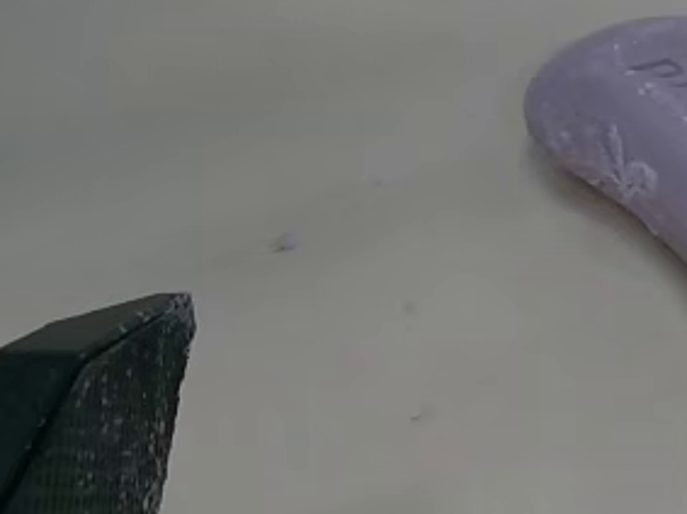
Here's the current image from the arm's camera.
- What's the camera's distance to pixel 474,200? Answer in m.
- Depth: 0.196 m.
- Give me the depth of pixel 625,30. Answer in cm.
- About 18.9 cm.
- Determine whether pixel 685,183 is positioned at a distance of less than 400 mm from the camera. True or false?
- True.
